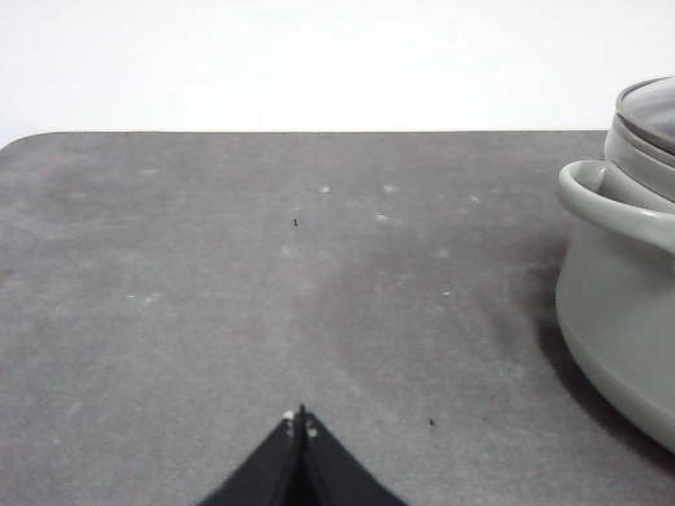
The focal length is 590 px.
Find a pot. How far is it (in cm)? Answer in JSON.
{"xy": [633, 274], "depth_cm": 25.9}
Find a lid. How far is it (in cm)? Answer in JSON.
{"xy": [662, 110], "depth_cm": 31.0}
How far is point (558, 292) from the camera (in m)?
0.341
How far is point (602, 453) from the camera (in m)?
0.286
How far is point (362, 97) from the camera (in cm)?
74.7
